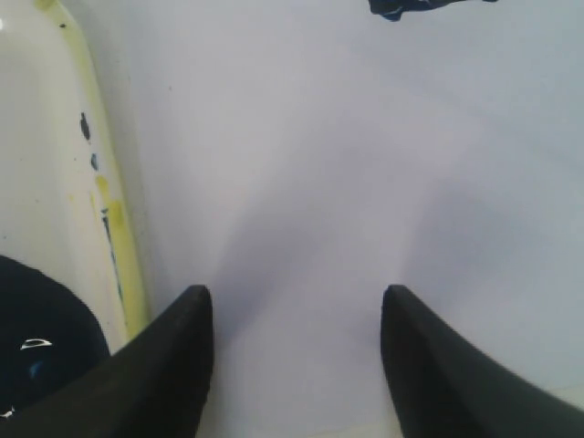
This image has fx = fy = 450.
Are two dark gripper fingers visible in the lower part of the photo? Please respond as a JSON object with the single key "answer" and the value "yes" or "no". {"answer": "yes"}
the depth at the tray at (55, 182)? In inches, please. Just the number. 5.3
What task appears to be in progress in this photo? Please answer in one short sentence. The open gripper appears to be moving over a pale surface, perhaps to pick something up, although the exact task is unclear.
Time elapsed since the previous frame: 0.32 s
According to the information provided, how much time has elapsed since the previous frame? 0.32 s
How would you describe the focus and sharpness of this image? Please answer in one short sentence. The image is rather soft and slightly blurred, with little fine detail.
Which is nearer to us in this shot, the surface at (491, 362) or the surface at (350, 152)? surface at (491, 362)
